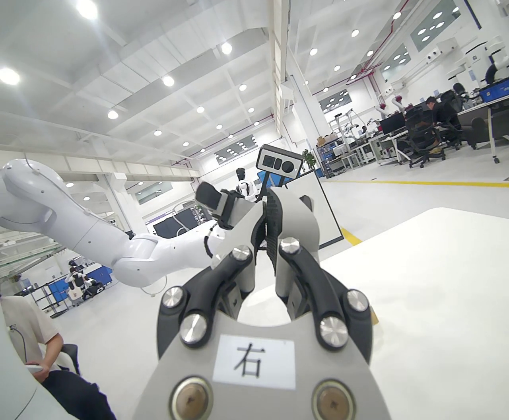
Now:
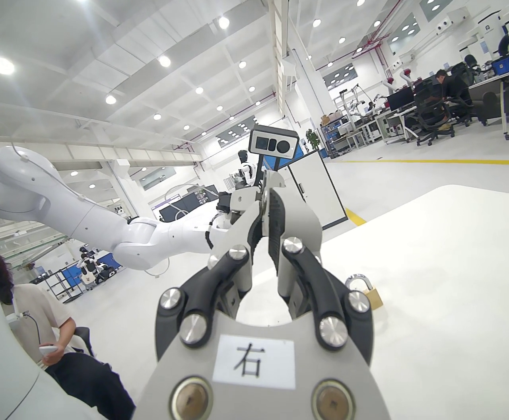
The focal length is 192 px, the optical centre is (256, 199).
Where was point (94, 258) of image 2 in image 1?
[82, 273]
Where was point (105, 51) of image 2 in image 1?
[111, 68]
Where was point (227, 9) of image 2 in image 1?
[230, 36]
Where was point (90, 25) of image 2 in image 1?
[98, 43]
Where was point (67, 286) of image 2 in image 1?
[53, 301]
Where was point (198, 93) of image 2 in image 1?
[199, 112]
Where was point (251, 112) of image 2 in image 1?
[249, 131]
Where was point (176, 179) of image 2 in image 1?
[172, 195]
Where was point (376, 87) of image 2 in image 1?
[369, 111]
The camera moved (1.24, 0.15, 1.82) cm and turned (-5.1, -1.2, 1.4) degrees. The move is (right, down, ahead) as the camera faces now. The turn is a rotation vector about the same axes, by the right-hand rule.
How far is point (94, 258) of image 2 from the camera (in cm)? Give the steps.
Same point in image 1: (82, 273)
Lens distortion: too large to triangulate
Depth by eye ≈ 458.2 cm
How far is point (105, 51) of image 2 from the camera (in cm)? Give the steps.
Same point in image 1: (111, 68)
Lens distortion: too large to triangulate
Depth by eye ≈ 250.7 cm
